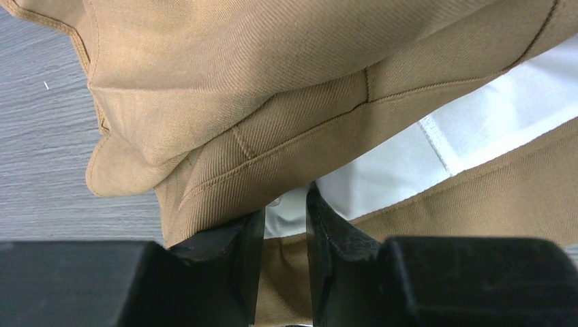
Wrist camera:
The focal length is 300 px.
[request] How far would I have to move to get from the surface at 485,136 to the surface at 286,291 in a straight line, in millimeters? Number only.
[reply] 120
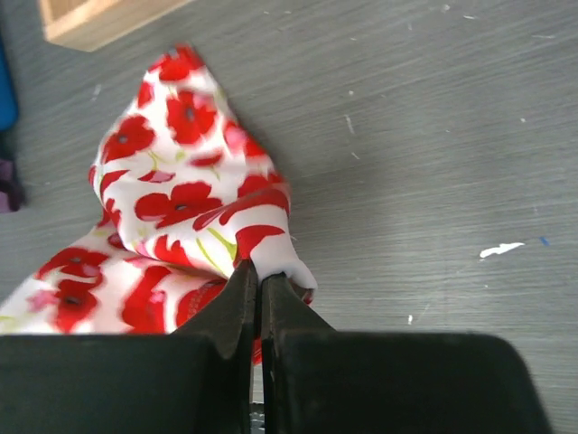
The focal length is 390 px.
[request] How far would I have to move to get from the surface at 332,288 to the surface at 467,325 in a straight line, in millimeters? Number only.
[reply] 112
